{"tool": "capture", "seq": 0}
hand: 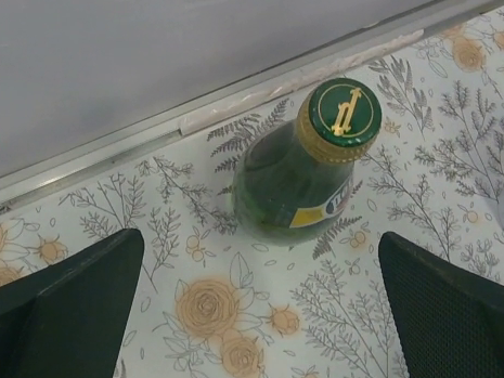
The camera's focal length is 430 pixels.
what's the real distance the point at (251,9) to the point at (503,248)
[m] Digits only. 0.262
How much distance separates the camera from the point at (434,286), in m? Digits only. 0.100
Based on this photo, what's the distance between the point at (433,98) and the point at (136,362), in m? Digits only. 0.306
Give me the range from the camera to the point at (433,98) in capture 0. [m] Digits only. 0.349
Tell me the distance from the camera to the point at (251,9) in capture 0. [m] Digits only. 0.282
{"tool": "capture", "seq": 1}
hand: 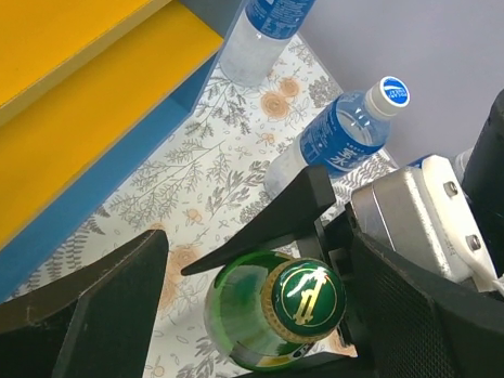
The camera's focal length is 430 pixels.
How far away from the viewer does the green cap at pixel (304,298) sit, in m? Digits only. 0.135
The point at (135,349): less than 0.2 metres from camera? yes
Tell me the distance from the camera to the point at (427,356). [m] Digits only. 0.083
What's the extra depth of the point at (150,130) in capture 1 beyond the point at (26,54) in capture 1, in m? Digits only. 0.300
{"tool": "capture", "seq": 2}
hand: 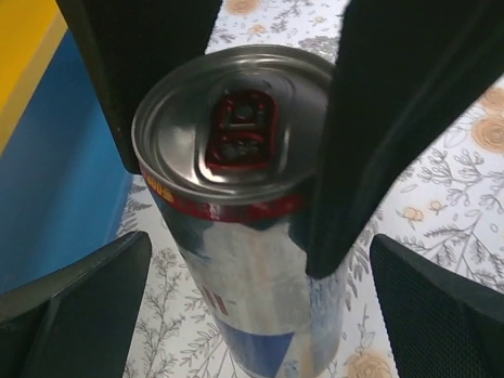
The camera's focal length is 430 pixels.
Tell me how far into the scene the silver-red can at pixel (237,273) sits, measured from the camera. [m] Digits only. 0.102
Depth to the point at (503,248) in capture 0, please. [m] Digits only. 0.326
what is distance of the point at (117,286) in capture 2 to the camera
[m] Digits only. 0.119
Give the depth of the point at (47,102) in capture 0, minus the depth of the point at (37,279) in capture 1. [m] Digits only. -0.109
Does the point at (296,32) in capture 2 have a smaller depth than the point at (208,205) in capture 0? no
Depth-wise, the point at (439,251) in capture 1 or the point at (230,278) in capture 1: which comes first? point at (439,251) in capture 1
